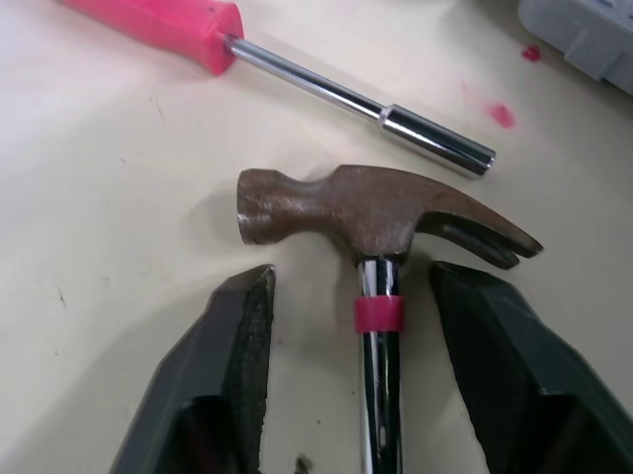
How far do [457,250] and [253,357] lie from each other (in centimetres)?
6.2

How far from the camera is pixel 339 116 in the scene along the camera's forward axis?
11.6cm

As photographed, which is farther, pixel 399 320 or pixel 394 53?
pixel 394 53

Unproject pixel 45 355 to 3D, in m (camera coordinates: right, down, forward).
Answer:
(-0.065, 0.028, 0.091)

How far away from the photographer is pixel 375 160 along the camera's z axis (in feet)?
0.367

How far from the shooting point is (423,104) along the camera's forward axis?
117mm

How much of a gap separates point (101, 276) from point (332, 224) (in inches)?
2.38

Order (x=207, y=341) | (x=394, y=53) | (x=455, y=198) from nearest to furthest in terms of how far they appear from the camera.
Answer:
(x=207, y=341) → (x=455, y=198) → (x=394, y=53)

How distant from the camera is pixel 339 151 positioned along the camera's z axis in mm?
112

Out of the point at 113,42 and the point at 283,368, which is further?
the point at 113,42

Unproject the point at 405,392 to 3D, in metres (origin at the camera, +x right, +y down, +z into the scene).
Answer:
(0.020, 0.036, 0.091)

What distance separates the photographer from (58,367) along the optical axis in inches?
3.54

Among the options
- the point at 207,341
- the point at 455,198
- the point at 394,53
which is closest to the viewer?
the point at 207,341

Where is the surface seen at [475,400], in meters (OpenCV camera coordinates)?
(0.031, 0.032, 0.075)

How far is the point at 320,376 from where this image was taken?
92 millimetres

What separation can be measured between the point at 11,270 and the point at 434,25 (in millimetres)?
143

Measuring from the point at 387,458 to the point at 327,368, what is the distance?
0.075 ft

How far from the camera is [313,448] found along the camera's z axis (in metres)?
0.086

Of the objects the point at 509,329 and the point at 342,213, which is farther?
the point at 342,213

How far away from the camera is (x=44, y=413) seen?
8.6 cm

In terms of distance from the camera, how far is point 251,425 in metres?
0.067

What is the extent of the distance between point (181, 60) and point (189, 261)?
66mm

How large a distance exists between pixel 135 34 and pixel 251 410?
0.385ft
